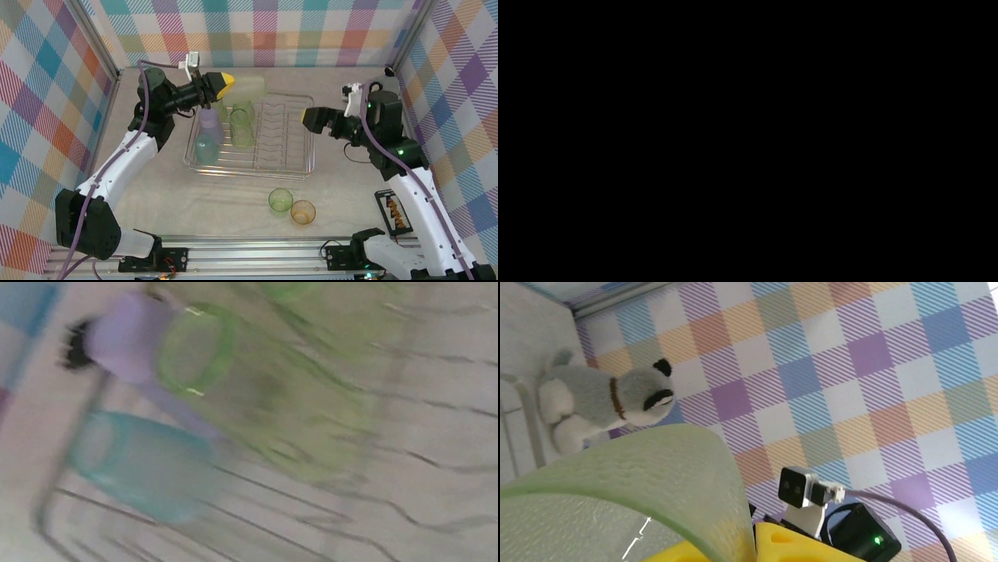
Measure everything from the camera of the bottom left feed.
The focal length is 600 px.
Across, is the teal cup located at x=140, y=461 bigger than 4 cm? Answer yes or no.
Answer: Yes.
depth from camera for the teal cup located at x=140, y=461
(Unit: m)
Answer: Maybe 0.448 m.
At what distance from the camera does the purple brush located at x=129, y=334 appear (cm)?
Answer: Approximately 42.4 cm.
